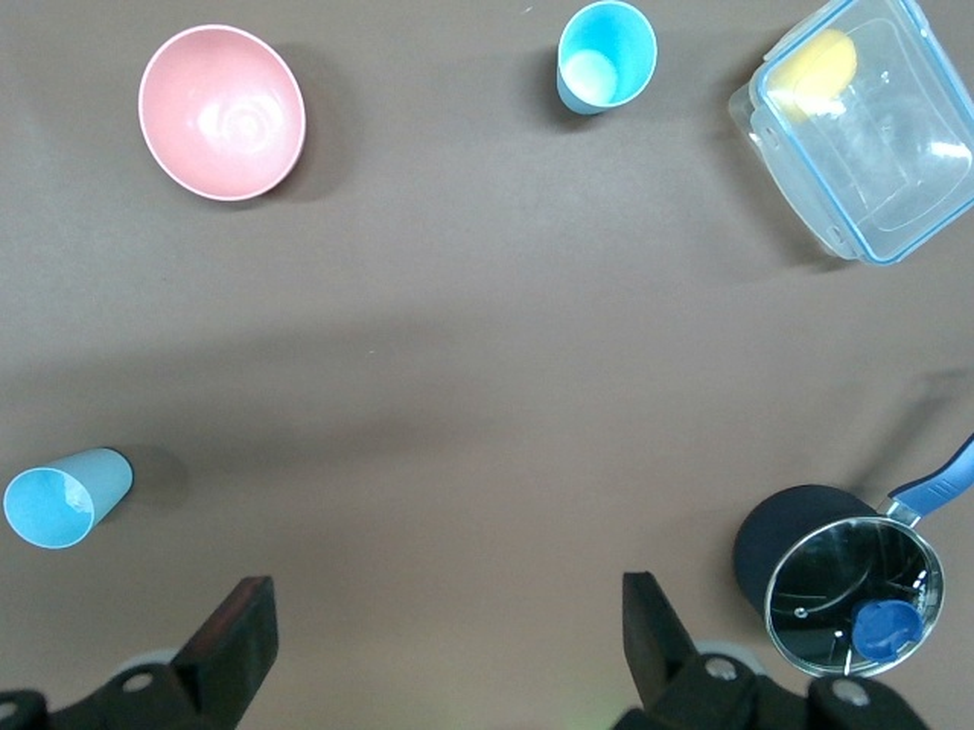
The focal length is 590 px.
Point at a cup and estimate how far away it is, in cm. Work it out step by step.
Location: (55, 502)
Endpoints: (58, 459), (84, 537)
Size in the image = sqrt((84 - 58)**2 + (537 - 459)**2) = 82 px
True size ~ 7.6 cm
Distance from the camera = focal length * true size / size in the image = 590 * 7.6 / 82 = 54.7 cm
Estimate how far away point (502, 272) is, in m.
0.56
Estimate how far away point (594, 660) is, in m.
0.66
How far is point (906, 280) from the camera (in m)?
0.57
